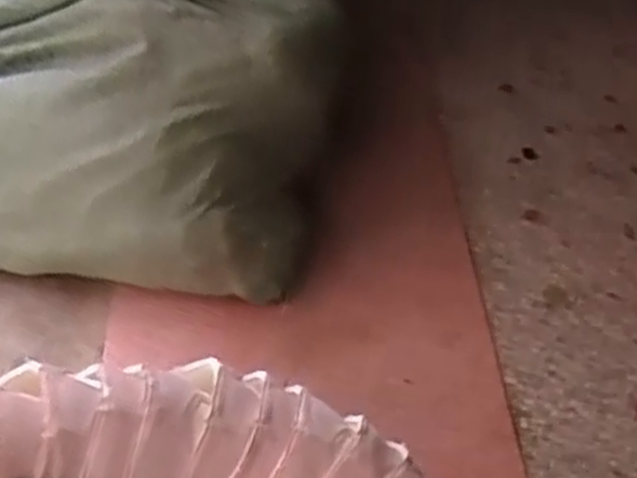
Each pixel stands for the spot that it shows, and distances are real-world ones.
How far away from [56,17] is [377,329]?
0.569 metres

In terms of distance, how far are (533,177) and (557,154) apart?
110 millimetres

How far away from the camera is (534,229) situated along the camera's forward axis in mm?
1249

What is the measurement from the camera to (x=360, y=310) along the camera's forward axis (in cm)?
113.5

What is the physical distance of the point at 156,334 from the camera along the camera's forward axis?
1154 millimetres

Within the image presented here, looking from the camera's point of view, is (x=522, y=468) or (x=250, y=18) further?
(x=250, y=18)

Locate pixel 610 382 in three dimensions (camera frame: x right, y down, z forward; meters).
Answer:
(0.387, 0.190, 1.044)

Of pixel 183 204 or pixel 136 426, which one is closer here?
pixel 136 426

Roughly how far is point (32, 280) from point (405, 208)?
0.553 m

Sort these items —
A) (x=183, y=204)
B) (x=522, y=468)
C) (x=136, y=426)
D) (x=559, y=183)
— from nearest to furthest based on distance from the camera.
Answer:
1. (x=136, y=426)
2. (x=522, y=468)
3. (x=183, y=204)
4. (x=559, y=183)

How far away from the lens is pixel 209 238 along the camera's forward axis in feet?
3.504

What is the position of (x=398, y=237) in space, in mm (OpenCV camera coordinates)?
(123, -2, 1233)

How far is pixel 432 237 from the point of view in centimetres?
122.6

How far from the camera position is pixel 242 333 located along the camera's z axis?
110.2cm

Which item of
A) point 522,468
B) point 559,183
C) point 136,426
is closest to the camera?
point 136,426

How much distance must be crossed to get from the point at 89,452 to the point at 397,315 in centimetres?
68.1

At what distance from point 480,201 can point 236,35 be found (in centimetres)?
49.5

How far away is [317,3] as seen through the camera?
3.645 feet

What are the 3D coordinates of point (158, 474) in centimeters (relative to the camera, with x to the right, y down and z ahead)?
(-9.5, 14.2, 50.8)

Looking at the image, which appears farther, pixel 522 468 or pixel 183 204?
pixel 183 204

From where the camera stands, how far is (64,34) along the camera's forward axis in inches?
42.28

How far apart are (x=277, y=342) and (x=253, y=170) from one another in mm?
233

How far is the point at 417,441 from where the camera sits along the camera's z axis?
1.006 metres
